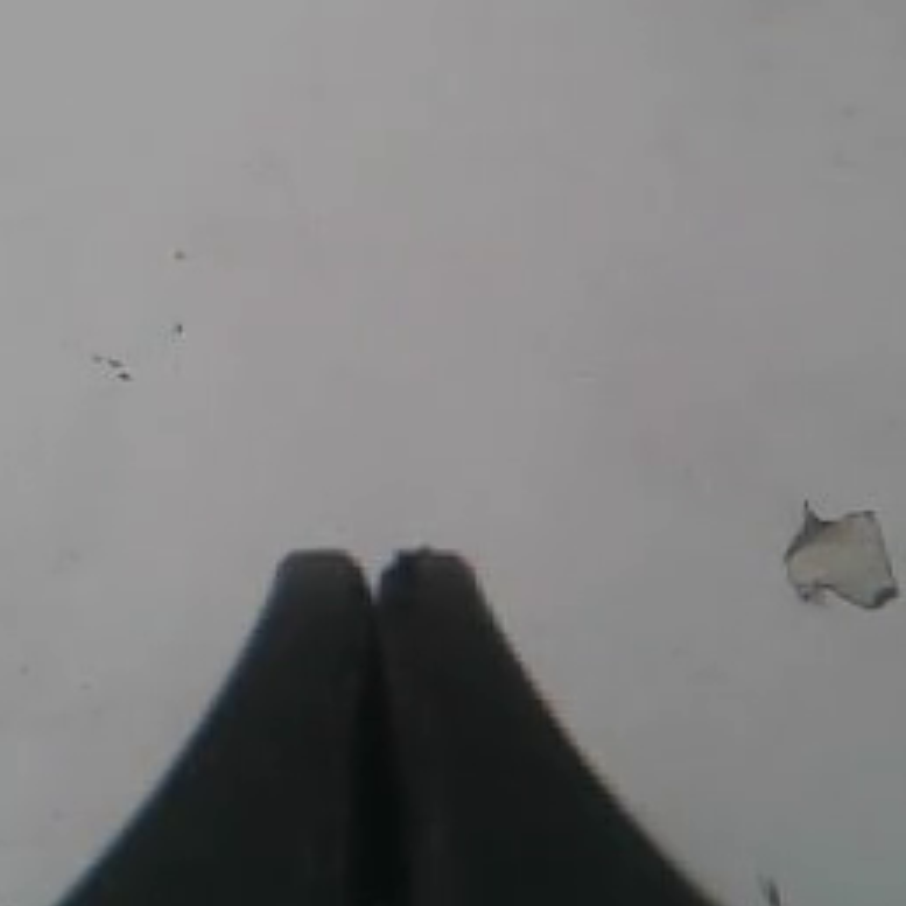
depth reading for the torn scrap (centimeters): 30.6
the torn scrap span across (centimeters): 1.9
